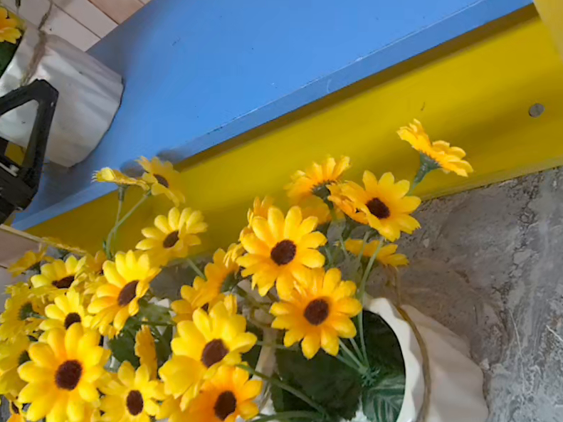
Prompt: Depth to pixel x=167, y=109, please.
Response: 37 cm

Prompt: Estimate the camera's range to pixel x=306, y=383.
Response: 25 cm

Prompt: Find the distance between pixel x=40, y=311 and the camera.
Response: 37 cm

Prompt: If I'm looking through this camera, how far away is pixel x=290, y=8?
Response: 30 cm

